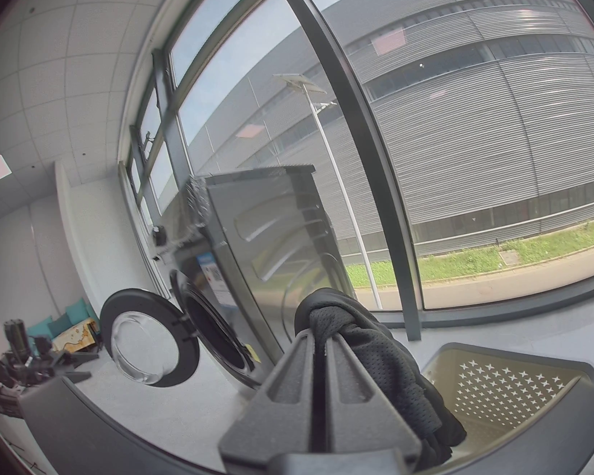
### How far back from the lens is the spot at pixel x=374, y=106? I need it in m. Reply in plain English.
Maybe 0.583 metres.

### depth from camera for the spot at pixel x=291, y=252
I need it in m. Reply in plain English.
I'd estimate 0.429 metres.

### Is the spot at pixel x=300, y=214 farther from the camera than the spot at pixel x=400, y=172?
No.

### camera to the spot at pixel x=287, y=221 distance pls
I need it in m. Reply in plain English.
Roughly 0.438 metres.

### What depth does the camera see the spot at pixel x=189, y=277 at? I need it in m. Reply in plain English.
Depth: 0.422 metres.

